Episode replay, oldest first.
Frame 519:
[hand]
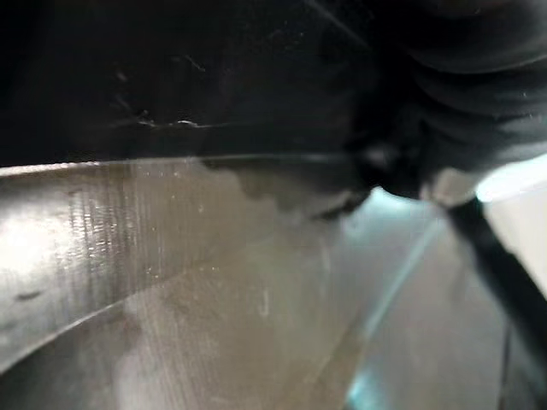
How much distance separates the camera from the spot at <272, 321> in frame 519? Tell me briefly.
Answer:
The depth is 0.114 meters.
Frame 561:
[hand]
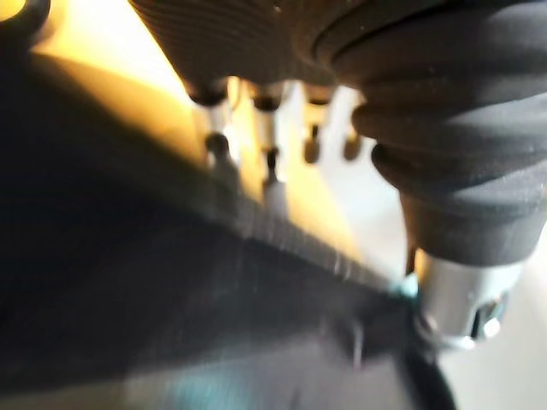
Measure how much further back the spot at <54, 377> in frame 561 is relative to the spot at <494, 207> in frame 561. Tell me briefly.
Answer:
Something like 0.032 meters.
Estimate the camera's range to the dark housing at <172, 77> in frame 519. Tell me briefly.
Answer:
0.074 meters from the camera.
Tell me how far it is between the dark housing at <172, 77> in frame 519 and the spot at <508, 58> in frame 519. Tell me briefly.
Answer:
0.114 meters or so.
